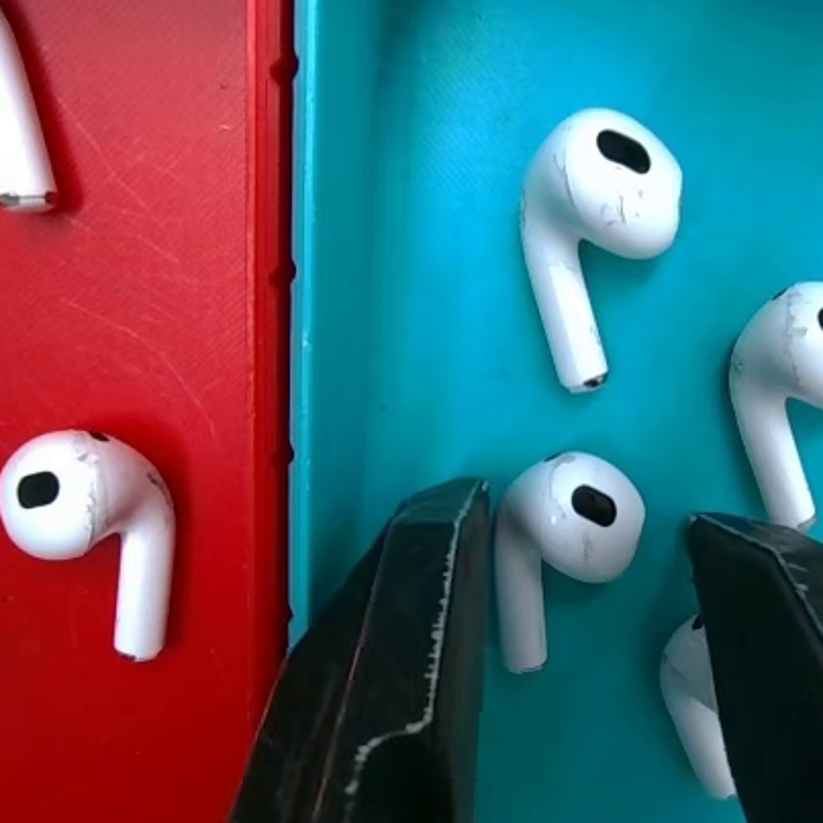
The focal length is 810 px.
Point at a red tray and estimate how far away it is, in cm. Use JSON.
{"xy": [80, 309], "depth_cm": 9.3}
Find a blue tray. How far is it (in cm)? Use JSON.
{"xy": [811, 115], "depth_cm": 9.5}
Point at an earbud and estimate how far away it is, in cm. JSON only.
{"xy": [76, 489], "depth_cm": 8.8}
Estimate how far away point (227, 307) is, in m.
0.09
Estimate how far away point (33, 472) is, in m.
0.09
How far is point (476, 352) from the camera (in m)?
0.10
